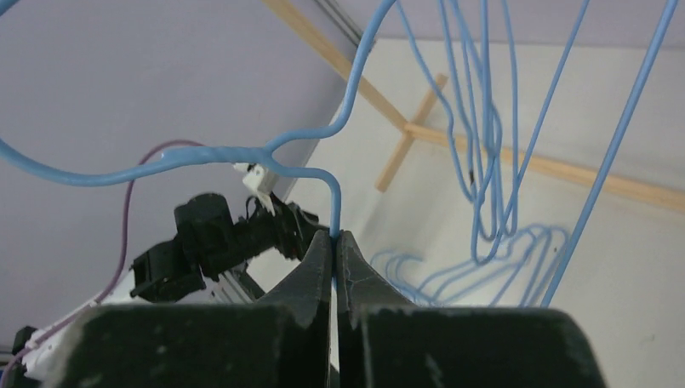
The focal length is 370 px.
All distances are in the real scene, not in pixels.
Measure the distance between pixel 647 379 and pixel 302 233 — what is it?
1.486 ft

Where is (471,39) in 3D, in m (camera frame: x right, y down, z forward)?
(0.257, -0.307, 0.733)

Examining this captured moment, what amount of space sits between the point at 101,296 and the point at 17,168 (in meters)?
0.348

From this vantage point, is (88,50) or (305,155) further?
(305,155)

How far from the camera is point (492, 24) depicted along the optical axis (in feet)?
2.265

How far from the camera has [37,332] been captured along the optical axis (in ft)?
1.651

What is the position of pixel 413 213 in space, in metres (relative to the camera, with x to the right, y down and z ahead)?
(0.134, 0.036, 0.700)

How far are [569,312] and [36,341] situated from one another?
720 millimetres

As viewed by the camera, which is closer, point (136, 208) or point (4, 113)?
point (4, 113)

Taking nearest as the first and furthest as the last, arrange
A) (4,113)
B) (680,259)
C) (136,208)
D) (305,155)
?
(680,259) < (4,113) < (136,208) < (305,155)

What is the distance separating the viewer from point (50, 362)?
0.469 metres

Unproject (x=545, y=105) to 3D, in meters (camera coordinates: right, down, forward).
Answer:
(0.338, -0.148, 0.612)

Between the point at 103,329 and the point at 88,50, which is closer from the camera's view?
the point at 103,329

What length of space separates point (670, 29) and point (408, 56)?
475mm

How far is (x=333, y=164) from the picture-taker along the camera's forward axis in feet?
2.928

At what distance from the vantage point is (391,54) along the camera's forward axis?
0.910 meters

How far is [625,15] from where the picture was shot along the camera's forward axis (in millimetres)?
528

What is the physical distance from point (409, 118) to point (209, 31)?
1.529 ft

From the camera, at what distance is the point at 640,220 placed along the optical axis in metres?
0.482

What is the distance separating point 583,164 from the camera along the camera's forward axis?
551 mm

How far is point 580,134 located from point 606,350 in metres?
0.312

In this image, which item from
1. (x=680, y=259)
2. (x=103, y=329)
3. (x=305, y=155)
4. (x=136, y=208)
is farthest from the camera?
(x=305, y=155)

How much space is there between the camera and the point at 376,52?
0.952 metres
